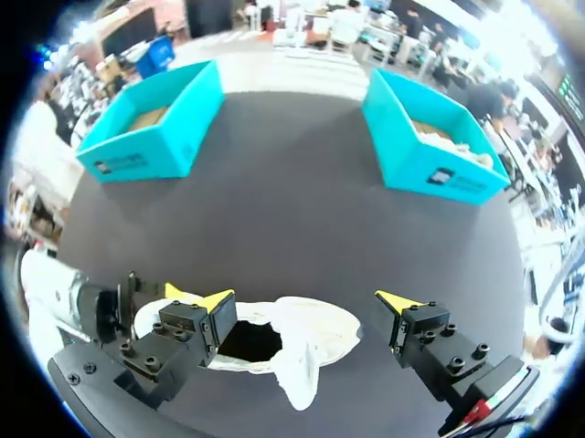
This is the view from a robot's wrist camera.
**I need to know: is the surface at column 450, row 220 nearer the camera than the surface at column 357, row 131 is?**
yep

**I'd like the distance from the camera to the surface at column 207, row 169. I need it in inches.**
13.6 inches

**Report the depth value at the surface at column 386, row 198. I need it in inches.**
14.2 inches

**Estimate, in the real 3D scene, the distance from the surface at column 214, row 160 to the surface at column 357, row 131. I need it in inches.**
13.4 inches

